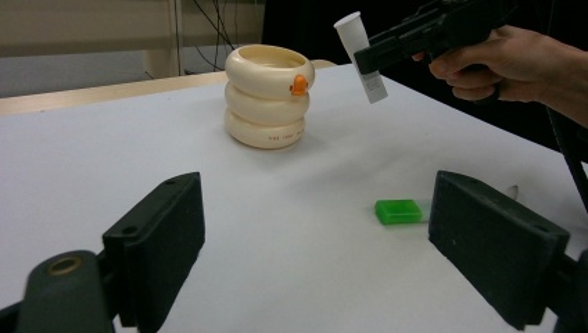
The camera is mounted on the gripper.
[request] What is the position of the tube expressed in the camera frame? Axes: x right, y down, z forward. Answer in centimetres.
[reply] [5.6, -12.5, 28.3]
